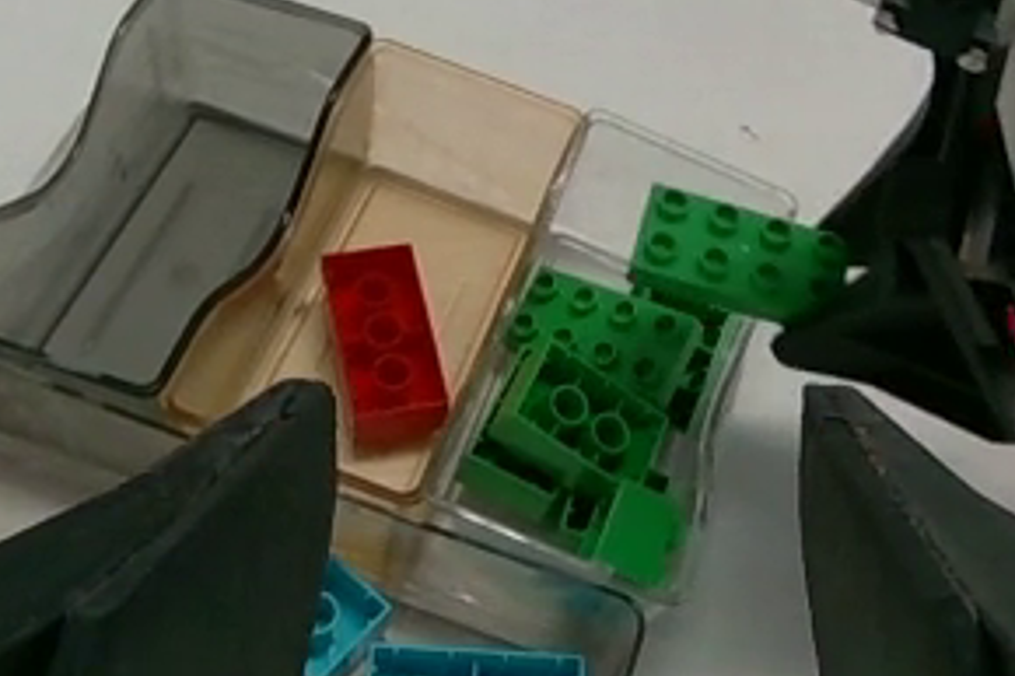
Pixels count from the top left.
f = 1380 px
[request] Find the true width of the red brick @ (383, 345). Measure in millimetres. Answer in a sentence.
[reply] Width-wise, the red brick @ (383, 345) comes in at 35 millimetres.
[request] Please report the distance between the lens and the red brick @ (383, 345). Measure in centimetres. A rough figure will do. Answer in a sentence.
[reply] The red brick @ (383, 345) lies at roughly 46 centimetres from the camera.
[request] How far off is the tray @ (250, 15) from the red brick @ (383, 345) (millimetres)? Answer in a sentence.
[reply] Going straight from the red brick @ (383, 345) to the tray @ (250, 15) covers 128 millimetres.
